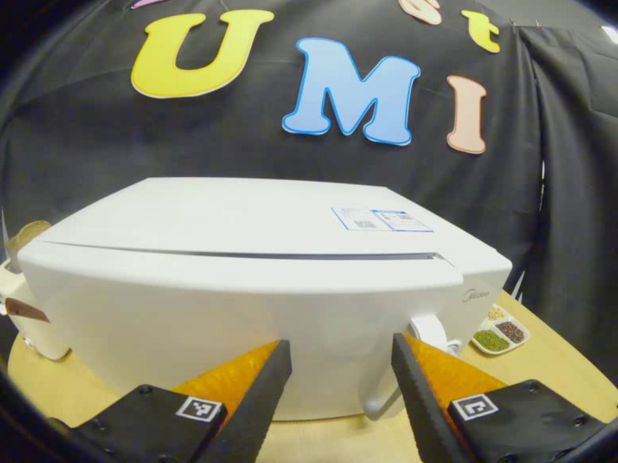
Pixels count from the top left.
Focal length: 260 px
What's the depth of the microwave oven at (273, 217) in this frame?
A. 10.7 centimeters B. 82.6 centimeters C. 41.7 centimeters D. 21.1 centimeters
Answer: D.
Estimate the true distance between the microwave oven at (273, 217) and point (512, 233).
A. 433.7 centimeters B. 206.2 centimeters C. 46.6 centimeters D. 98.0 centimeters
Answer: D.
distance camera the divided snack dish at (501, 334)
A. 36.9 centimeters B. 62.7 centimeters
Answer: A.
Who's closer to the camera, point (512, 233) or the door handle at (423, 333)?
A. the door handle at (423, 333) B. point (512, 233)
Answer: A.
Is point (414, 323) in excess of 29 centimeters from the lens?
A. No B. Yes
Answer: A.
